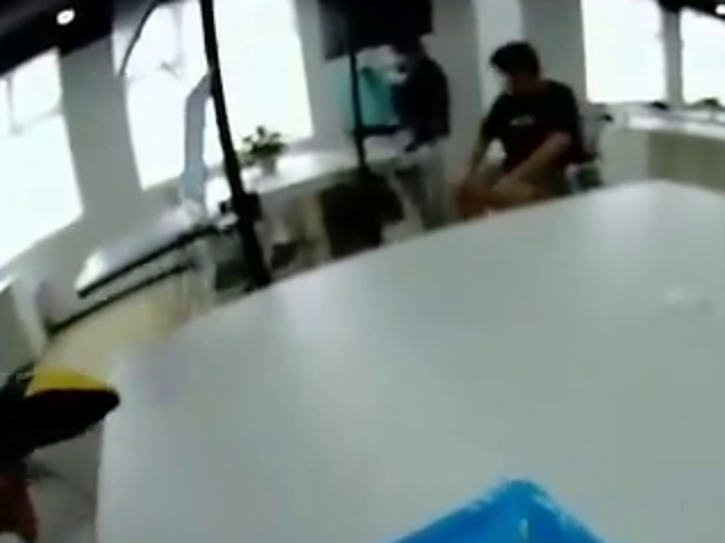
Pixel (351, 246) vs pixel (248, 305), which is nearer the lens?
pixel (248, 305)

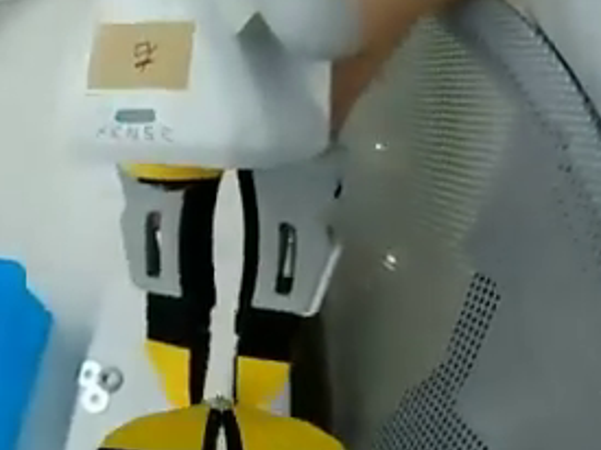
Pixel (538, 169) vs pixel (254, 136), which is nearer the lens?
pixel (254, 136)

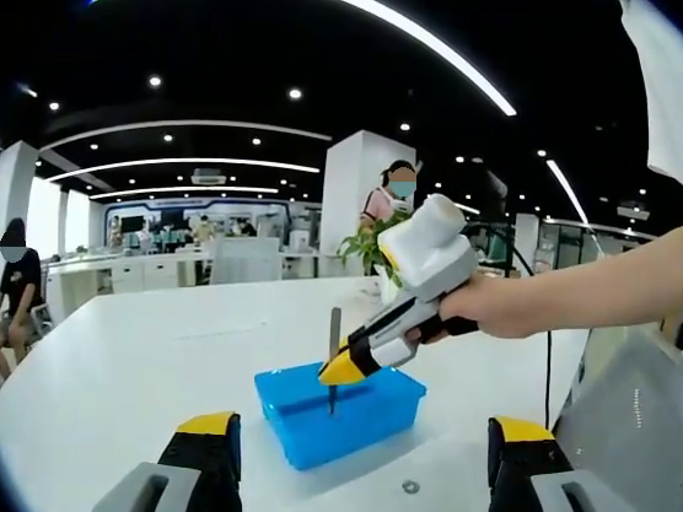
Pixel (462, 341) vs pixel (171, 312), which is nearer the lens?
pixel (462, 341)

